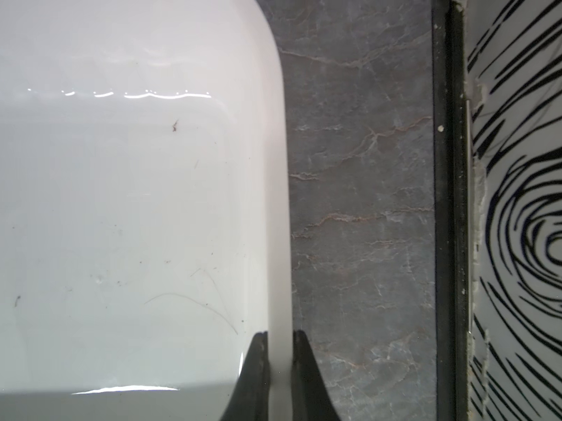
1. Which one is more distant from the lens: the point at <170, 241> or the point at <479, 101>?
The point at <479, 101> is deeper.
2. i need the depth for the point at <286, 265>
That's 77 millimeters.
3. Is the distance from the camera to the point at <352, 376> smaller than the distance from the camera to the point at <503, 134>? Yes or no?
yes
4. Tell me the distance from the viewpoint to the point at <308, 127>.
About 151 millimeters from the camera.
